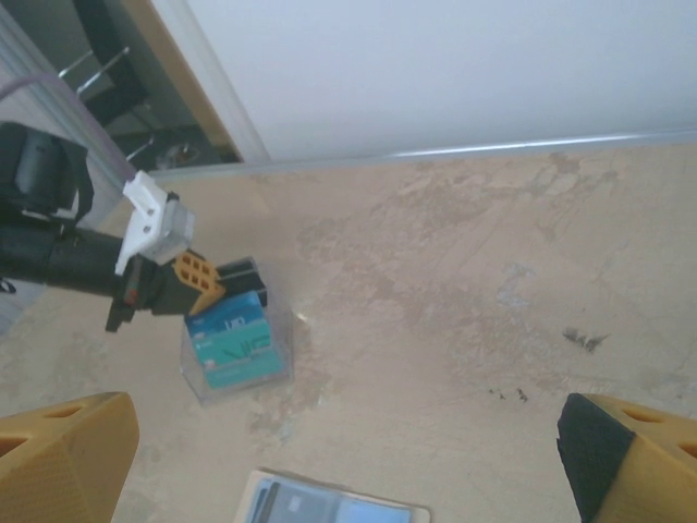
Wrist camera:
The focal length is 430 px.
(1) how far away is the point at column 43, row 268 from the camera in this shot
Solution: Depth: 354 millimeters.
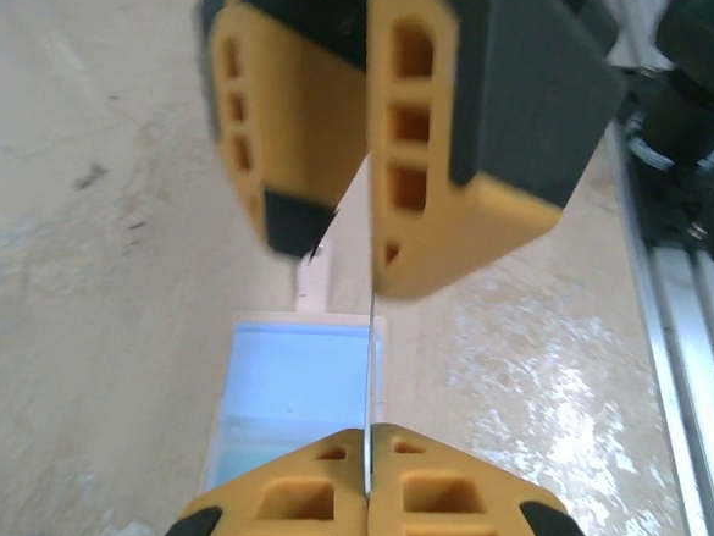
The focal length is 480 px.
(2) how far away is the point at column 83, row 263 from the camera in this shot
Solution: Depth: 356 millimeters.
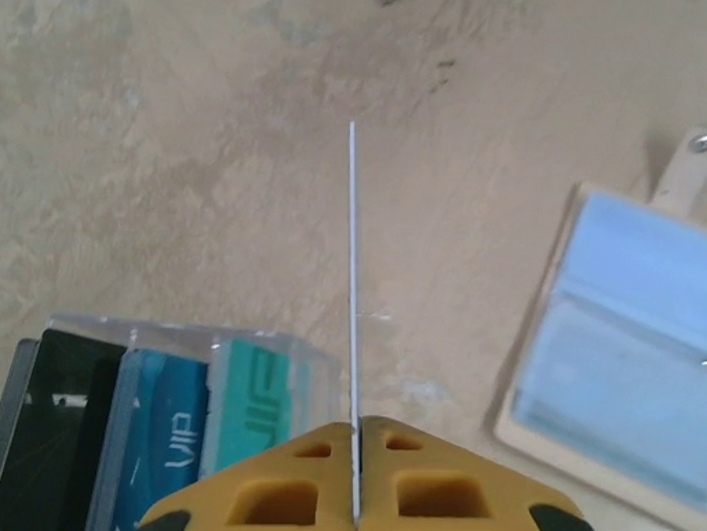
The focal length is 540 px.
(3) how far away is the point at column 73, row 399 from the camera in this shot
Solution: Depth: 205 millimeters.
